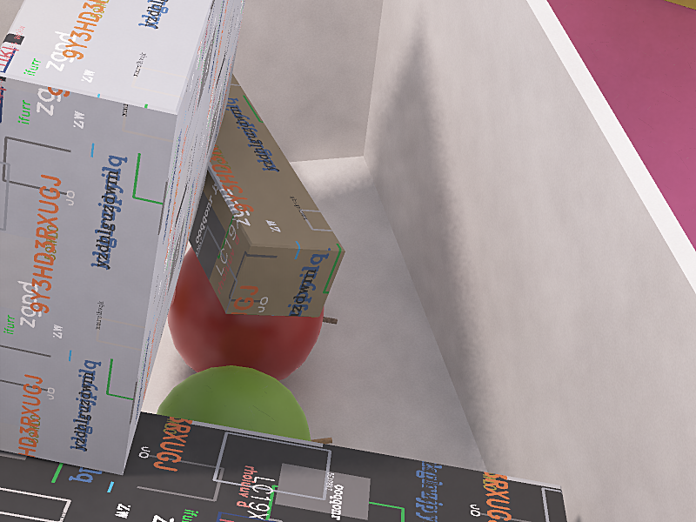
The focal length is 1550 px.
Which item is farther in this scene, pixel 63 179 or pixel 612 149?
pixel 612 149

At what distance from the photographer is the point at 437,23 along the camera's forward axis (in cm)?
72.0

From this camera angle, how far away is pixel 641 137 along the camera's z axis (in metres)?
2.079

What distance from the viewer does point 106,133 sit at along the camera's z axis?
443 mm

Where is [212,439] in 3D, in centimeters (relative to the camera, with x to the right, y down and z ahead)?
(-5.0, 6.6, 57.3)

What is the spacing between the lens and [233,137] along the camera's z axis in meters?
0.694

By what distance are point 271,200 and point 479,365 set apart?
128mm

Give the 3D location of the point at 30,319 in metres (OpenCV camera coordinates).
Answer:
(-0.101, 0.019, 0.494)

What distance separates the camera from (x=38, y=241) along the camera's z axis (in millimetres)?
472

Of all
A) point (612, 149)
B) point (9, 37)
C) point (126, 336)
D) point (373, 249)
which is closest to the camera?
point (9, 37)

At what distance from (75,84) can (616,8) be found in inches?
77.24

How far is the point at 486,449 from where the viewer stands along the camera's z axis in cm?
70.9

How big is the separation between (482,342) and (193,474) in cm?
19.5

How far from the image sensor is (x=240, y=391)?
24.97 inches

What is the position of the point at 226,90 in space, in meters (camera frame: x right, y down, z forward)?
(-0.054, -0.075, 0.682)

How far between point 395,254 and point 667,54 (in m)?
1.511

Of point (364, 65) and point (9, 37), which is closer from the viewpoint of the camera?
point (9, 37)

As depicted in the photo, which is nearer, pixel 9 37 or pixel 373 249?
pixel 9 37

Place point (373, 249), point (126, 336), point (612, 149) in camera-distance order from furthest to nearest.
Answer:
point (373, 249)
point (612, 149)
point (126, 336)

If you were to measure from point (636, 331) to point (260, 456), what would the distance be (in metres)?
0.144

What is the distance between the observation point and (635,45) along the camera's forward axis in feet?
7.352

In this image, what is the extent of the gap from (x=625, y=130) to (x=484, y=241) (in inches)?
56.92

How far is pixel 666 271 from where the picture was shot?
0.508m
